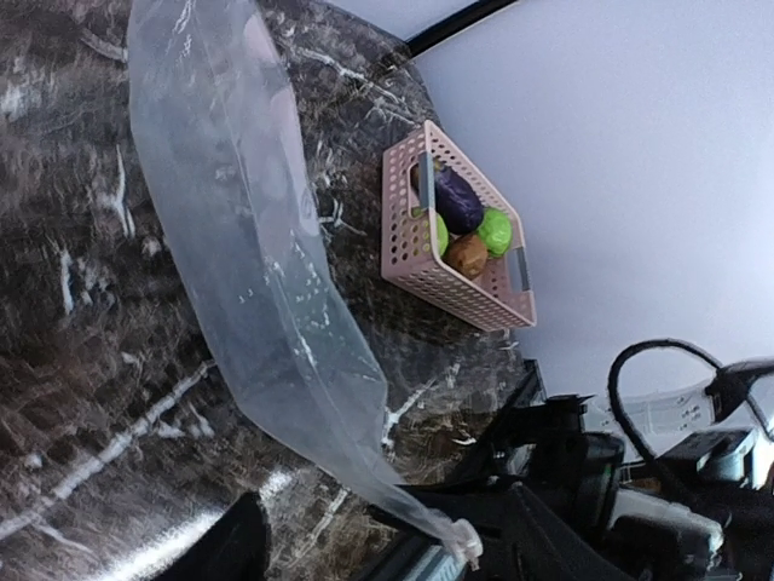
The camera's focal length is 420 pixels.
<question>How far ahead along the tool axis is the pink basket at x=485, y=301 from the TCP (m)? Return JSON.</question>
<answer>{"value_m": 0.403}</answer>
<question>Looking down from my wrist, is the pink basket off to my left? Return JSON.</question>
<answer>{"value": false}</answer>
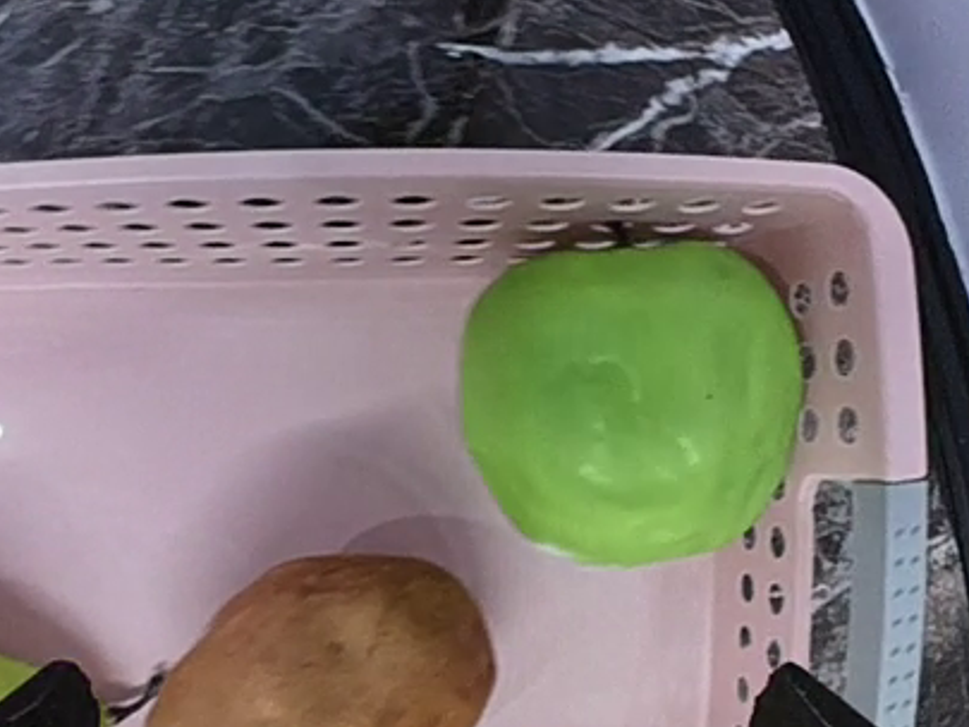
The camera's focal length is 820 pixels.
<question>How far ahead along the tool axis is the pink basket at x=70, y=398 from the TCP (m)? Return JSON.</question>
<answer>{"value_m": 0.122}</answer>
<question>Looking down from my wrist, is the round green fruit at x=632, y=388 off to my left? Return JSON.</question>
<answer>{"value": false}</answer>
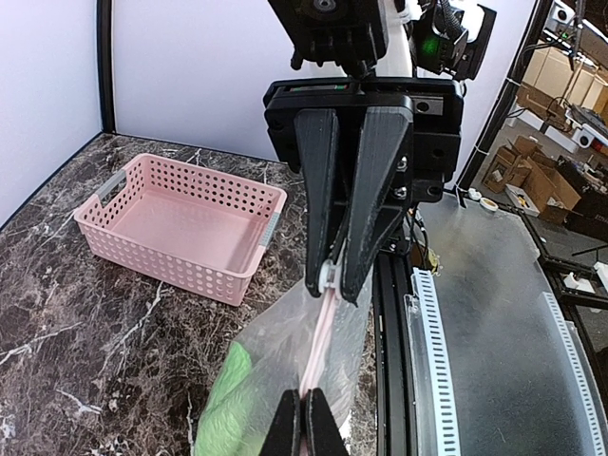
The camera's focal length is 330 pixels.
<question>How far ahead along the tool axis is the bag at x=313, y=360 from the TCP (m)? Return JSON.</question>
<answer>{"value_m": 0.014}</answer>
